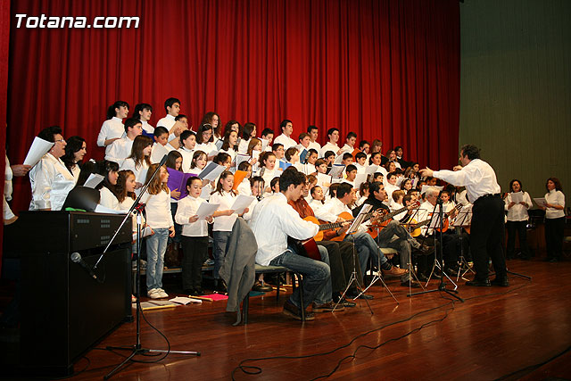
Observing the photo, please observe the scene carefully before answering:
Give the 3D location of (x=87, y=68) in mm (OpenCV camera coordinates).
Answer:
(-2933, -1814, 6969)

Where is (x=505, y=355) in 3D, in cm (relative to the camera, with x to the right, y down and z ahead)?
(141, 105, 300)

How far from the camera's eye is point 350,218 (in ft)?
17.5

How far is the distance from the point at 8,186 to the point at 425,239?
15.9 feet

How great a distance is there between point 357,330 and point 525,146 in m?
10.7

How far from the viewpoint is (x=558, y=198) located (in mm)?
9539

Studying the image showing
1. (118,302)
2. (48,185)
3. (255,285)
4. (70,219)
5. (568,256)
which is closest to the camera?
(70,219)

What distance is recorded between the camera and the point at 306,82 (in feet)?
32.2

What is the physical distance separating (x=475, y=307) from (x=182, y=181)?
11.4 feet

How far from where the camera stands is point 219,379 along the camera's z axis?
256 cm

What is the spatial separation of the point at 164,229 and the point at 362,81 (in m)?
7.20

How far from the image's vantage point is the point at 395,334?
3.55 meters

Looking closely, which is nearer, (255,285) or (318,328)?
(318,328)

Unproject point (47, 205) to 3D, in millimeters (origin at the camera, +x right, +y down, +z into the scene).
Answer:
(-2168, 138, 4281)

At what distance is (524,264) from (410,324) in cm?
600

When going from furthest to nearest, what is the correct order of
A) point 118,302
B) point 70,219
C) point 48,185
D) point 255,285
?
1. point 255,285
2. point 48,185
3. point 118,302
4. point 70,219

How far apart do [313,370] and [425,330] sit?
52.6 inches

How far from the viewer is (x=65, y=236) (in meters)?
2.50

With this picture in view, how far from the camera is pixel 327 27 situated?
33.7 feet

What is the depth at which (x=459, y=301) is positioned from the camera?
16.1ft

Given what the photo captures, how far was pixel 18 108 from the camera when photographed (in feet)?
21.0
